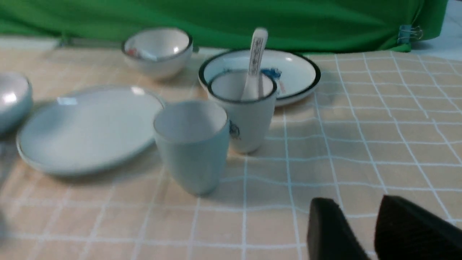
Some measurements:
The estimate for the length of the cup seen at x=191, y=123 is 10cm.
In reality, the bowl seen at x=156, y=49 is 10cm wide.
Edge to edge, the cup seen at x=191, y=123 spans 6cm.
